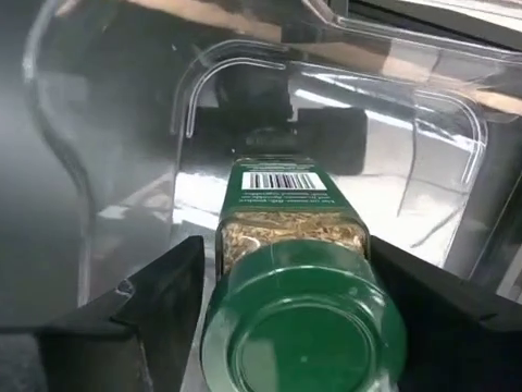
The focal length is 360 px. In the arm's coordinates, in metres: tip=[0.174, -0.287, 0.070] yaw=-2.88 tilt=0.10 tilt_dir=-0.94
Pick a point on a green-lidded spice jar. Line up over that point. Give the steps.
Green-lidded spice jar: pixel (290, 261)
Where the gripper would land: (290, 253)
Gap right in the picture ≈ -0.002 m
Gap up in the picture ≈ 0.013 m, after correcting for the viewing angle (in raw pixels, the point is below the landing spot)
Picture right, in the arm's axes = (cos(yaw), sin(yaw)) = (cos(-2.88), sin(-2.88)) = (-0.966, -0.259)
Picture up, in the arm's axes = (-sin(yaw), cos(yaw)) = (0.259, -0.966)
Move = gap right * picture right + gap up * picture up = -0.002 * (-0.966, -0.259) + 0.013 * (0.259, -0.966) = (0.005, -0.012) m
New position = tip + move = (0.174, -0.287) + (0.005, -0.012) = (0.179, -0.299) m
Distance to move = sqrt(0.005^2 + (-0.012)^2) = 0.013 m
Already lined up (within 0.02 m)? 0.013 < 0.02, so yes
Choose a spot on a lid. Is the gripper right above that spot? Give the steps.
Lid: pixel (306, 327)
Where the gripper would land: (290, 253)
Gap right in the picture ≈ 0.001 m
Gap up in the picture ≈ 0.001 m
Picture right, in the arm's axes = (cos(yaw), sin(yaw)) = (cos(-2.88), sin(-2.88)) = (-0.966, -0.259)
Picture up, in the arm's axes = (-sin(yaw), cos(yaw)) = (0.259, -0.966)
Move = gap right * picture right + gap up * picture up = 0.001 * (-0.966, -0.259) + 0.001 * (0.259, -0.966) = (-0.001, -0.001) m
New position = tip + move = (0.174, -0.287) + (-0.001, -0.001) = (0.173, -0.288) m
Distance to move = sqrt((-0.001)^2 + (-0.001)^2) = 0.001 m
Lined up (within 0.02 m)? 0.001 < 0.02, so yes
